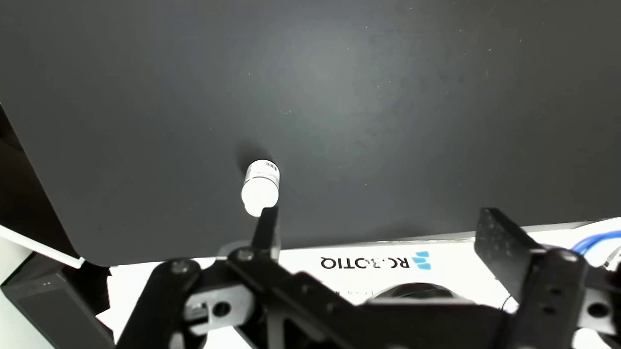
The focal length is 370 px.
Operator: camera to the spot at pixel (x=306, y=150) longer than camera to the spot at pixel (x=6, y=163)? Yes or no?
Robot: No
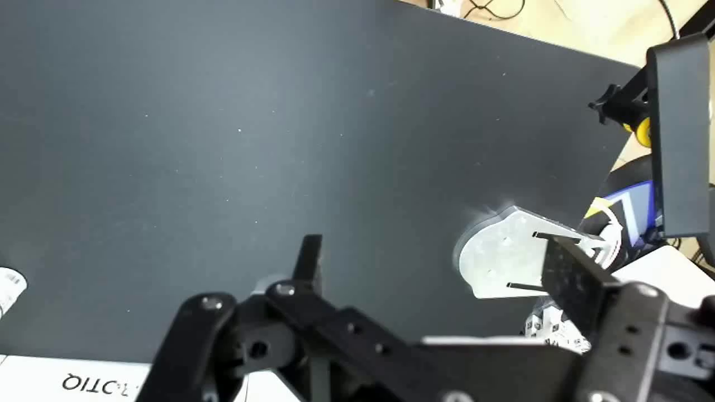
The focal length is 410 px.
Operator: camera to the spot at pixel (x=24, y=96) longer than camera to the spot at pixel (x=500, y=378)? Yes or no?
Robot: Yes
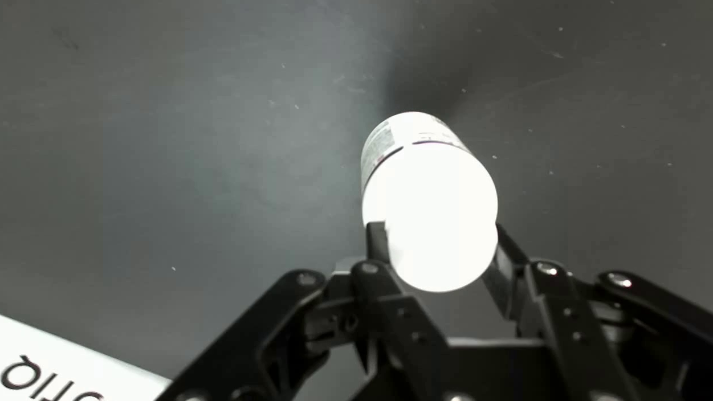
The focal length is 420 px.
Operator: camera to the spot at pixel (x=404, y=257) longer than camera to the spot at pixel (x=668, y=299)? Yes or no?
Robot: Yes
